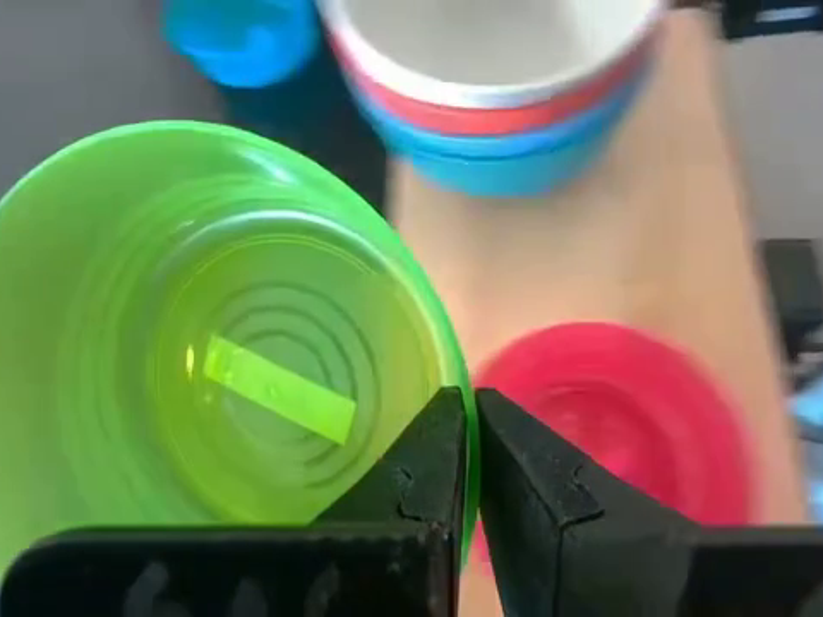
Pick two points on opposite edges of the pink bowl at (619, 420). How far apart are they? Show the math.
True size ≈ 11.8 cm
Opposite edges: (530, 336), (758, 485)
Size in the image = √((758 − 530)² + (485 − 336)²) = 272 px
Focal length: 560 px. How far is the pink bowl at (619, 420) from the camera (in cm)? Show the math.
Distance = focal length × true size / size in the image = 560 × 11.8 / 272 = 24.3 cm
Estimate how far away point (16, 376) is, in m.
0.13
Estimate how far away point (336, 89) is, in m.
0.44
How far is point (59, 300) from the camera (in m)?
0.13
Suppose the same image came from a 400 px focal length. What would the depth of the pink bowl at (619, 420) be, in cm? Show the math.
Distance = focal length × true size / size in the image = 400 × 11.8 / 272 = 17.4 cm
